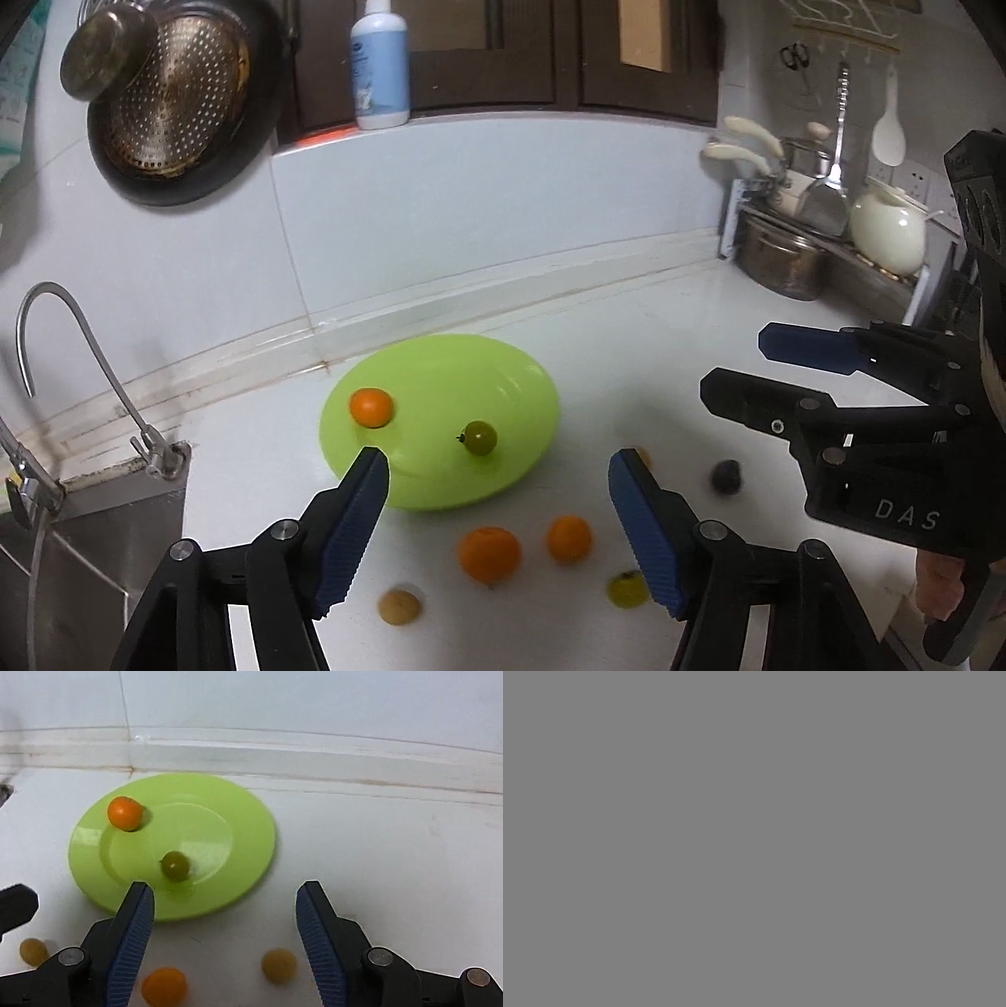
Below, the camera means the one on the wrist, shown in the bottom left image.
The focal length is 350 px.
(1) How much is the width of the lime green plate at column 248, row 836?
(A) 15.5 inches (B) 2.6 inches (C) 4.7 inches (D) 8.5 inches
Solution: D
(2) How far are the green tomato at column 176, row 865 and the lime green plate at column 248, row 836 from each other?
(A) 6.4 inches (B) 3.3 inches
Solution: B
